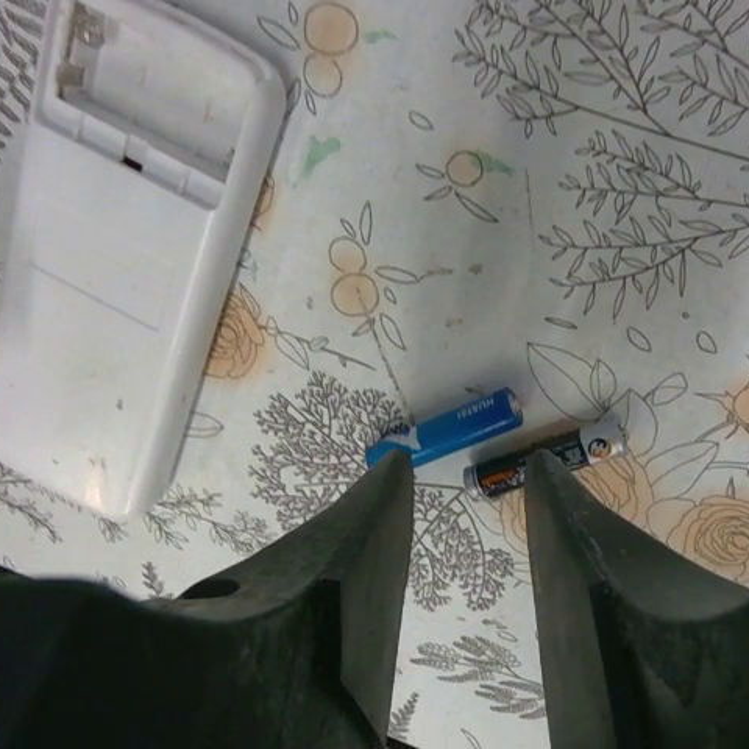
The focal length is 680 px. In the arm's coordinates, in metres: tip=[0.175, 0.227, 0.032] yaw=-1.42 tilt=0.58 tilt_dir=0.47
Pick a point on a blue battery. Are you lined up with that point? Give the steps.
Blue battery: pixel (486, 417)
Spot straight below the gripper: (484, 431)
Error right in the picture ≈ 0.000 m
Error up in the picture ≈ 0.003 m
Picture right, in the arm's axes = (cos(yaw), sin(yaw)) = (cos(-1.42), sin(-1.42)) = (0.150, -0.989)
Picture up, in the arm's axes = (-sin(yaw), cos(yaw)) = (0.989, 0.150)
Move = error right · picture right + error up · picture up = 0.000 · (0.150, -0.989) + 0.003 · (0.989, 0.150) = (0.003, 0.000) m
Target = tip + move = (0.175, 0.227) + (0.003, 0.000) = (0.178, 0.227) m
Distance to move = √(0.003² + 0.000²) = 0.003 m
Lined up (within 0.02 m)? 0.003 < 0.02, so yes
